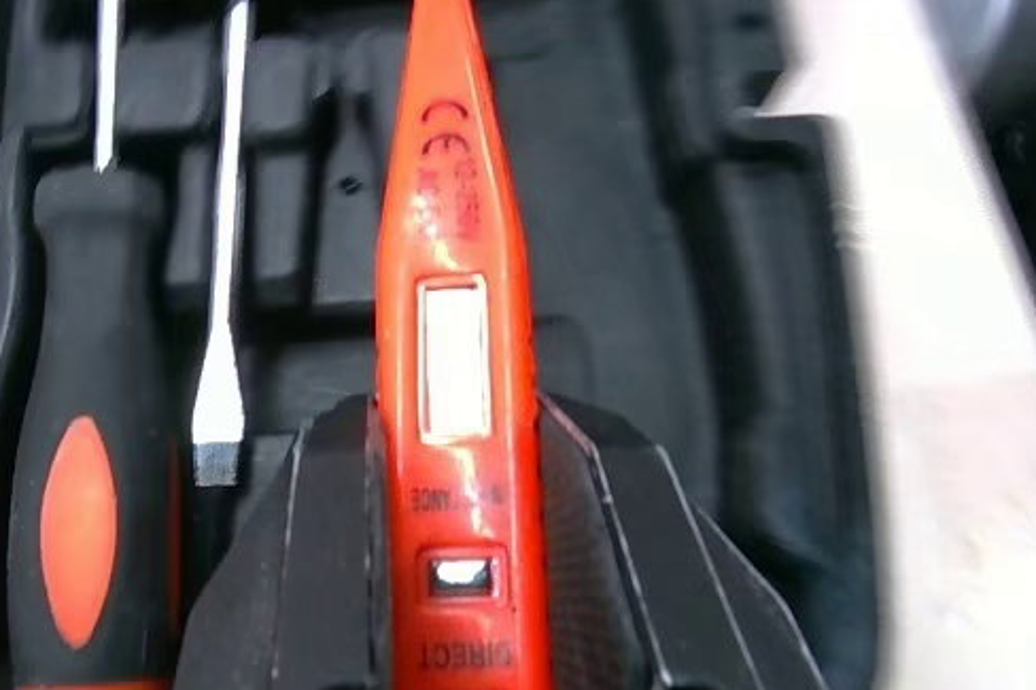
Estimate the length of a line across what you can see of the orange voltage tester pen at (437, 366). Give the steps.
Real span ≈ 1.8 cm
Endpoints: (379, 369), (534, 363)
Span in pixels = √((534 - 379)² + (369 - 363)²) = 155 px
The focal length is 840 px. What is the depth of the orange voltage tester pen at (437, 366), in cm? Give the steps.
Distance from the camera = focal length × real span / span in pixels = 840 × 1.8 / 155 = 9.8 cm
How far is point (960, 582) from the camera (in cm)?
15.7
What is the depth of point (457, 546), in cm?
8.5
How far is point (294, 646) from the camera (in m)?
0.060
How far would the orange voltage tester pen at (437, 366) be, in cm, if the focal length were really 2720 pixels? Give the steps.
Distance from the camera = focal length × real span / span in pixels = 2720 × 1.8 / 155 = 31.6 cm
